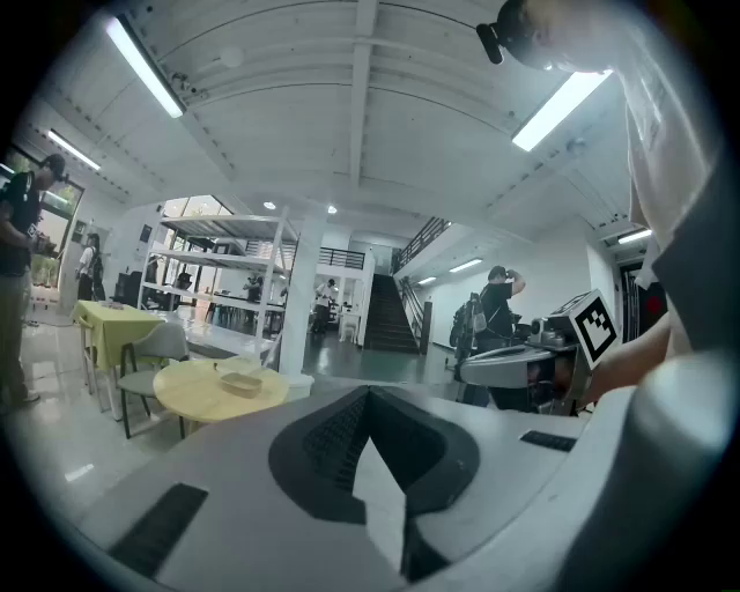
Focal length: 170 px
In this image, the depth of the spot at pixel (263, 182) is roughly 2027 mm.
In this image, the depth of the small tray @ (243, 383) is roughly 623 mm.
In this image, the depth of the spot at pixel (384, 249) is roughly 8688 mm.
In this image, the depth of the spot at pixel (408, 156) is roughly 1720 mm.
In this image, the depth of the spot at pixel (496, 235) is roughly 3011 mm.
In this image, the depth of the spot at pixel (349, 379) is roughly 2022 mm.
